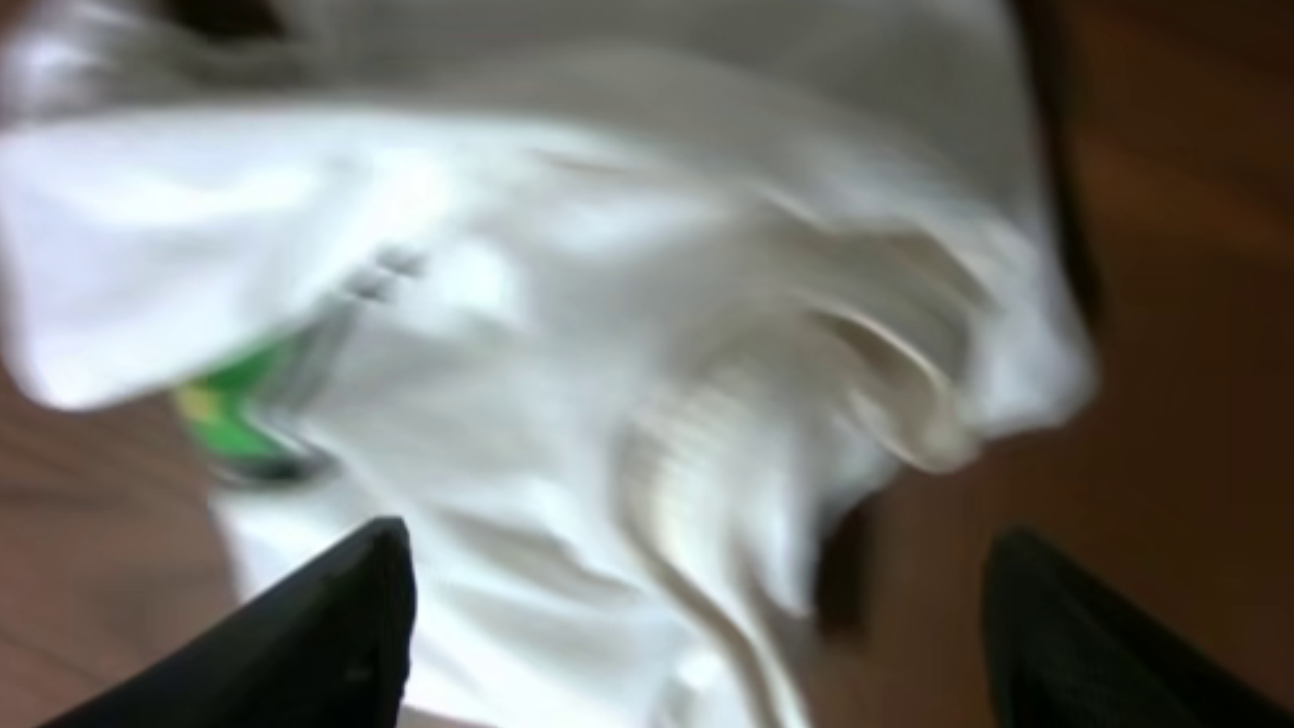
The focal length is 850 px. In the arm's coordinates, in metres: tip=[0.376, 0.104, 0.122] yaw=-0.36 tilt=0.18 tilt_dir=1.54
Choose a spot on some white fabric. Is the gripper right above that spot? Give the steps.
White fabric: pixel (639, 91)
Where the gripper would land: (724, 331)
Error right in the image: about -0.018 m
Error up in the image: about 0.051 m
Image right, in the arm's axes = (cos(yaw), sin(yaw)) = (cos(-0.36), sin(-0.36)) = (0.936, -0.352)
Image up, in the arm's axes = (-sin(yaw), cos(yaw)) = (0.352, 0.936)
Move = error right * image right + error up * image up = -0.018 * (0.936, -0.352) + 0.051 * (0.352, 0.936) = (0.001, 0.054) m
Target = tip + move = (0.376, 0.104) + (0.001, 0.054) = (0.377, 0.158) m
Distance to move = sqrt(0.001^2 + 0.054^2) = 0.054 m
Lined up (within 0.02 m)? 0.054 >= 0.02, so no
